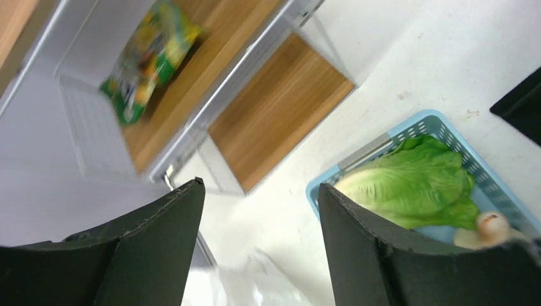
The distance between the camera and the surface at (113, 207) comes out to five hundred fifty-eight millimetres.
Relative to the camera, the surface at (57, 68) is deeper than the surface at (175, 95) by fifty-seven millimetres.
Measured point to point, the surface at (113, 207) and the surface at (175, 95) are three hundred forty millimetres apart.
As far as I can tell, the surface at (522, 48) is three hundred seventy-seven millimetres from the camera.
